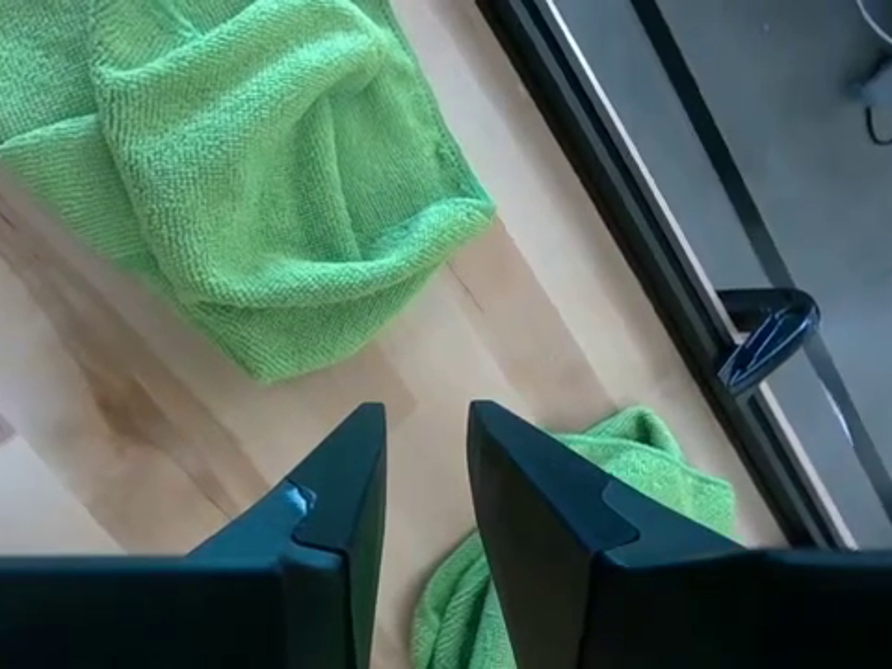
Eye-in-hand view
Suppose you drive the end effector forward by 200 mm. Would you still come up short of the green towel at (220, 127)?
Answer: No.
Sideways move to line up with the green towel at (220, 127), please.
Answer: 67 mm left.
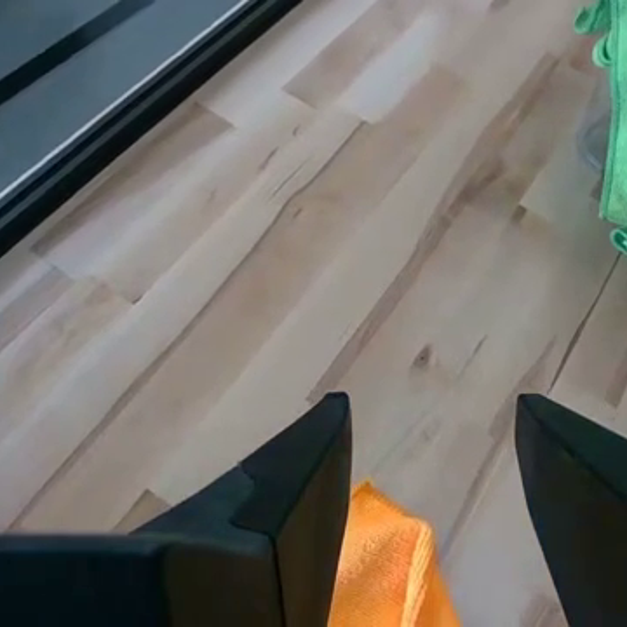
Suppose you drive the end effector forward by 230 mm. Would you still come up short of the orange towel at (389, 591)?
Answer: No.
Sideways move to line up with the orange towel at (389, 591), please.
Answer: 8 mm left.
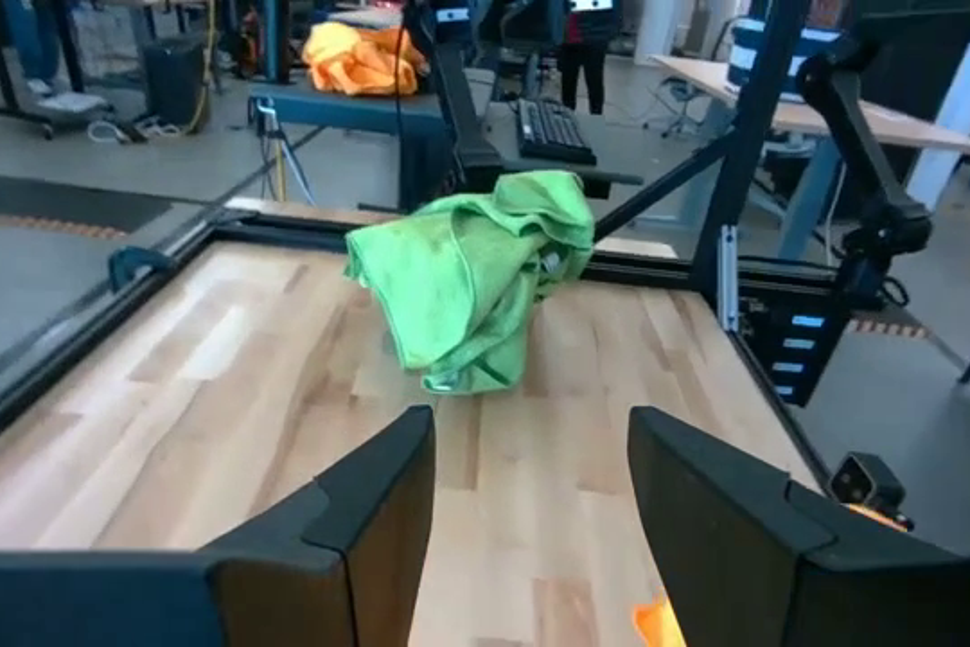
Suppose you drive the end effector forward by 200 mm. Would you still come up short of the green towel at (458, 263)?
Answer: Yes.
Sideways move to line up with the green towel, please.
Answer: 33 mm left.
